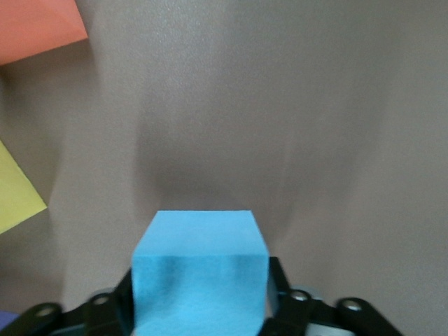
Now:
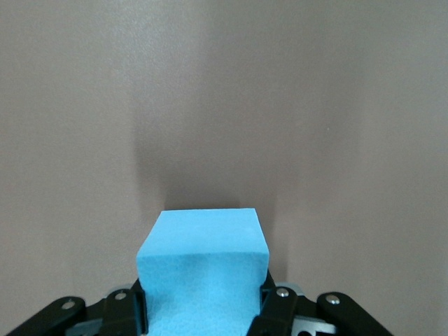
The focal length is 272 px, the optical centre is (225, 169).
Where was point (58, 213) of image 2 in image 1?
out of view
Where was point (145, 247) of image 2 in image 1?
moved
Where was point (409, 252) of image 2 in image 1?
out of view
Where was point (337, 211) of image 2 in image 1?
out of view
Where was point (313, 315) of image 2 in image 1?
on the gripper
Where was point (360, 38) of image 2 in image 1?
out of view
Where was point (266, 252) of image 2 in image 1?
moved
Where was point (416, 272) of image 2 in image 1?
out of view
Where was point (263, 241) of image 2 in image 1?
moved
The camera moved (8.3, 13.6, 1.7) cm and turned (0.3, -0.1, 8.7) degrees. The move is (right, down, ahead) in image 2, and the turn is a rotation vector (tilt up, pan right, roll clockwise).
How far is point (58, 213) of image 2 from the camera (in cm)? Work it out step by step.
In image 1: out of view, so can't triangulate
Depth by eye: about 17.5 cm
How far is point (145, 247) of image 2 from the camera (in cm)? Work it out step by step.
In image 1: it moved, so can't triangulate
Depth by eye: about 12.3 cm
